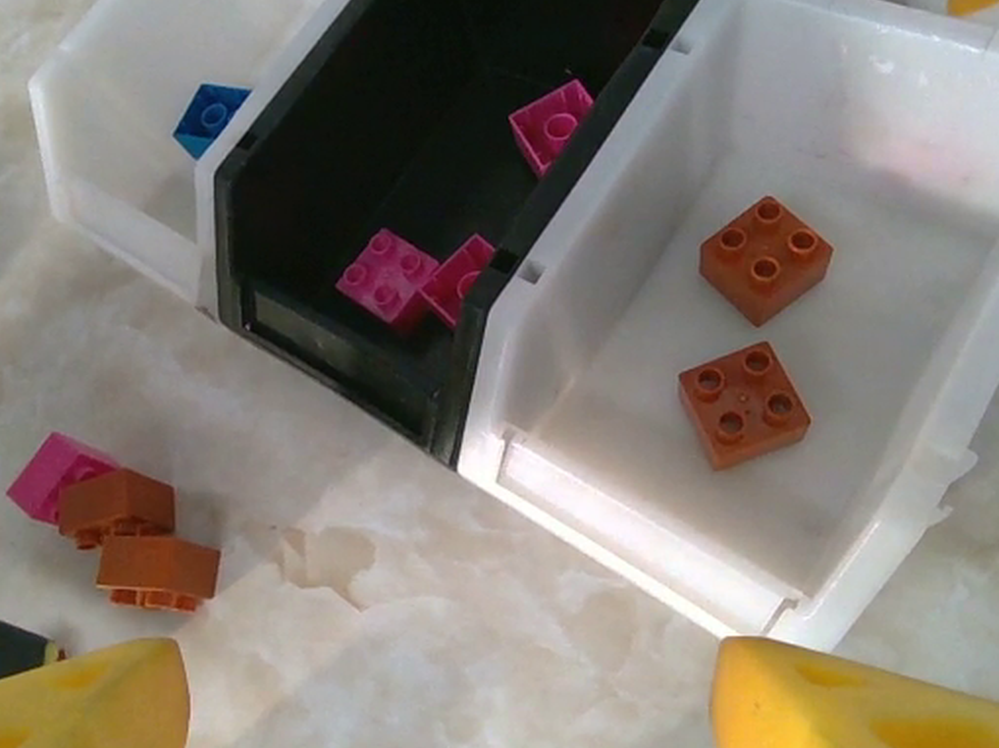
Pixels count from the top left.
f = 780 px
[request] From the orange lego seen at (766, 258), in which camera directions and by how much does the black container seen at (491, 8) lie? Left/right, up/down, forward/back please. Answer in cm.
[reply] Left 9cm, up 11cm, forward 6cm.
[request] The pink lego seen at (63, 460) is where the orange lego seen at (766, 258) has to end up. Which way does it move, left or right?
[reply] Left.
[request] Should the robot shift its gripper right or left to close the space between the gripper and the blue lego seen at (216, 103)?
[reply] Left.
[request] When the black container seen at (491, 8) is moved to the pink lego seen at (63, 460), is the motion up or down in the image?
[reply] Down.
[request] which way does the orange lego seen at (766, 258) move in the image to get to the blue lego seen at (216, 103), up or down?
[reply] Up.
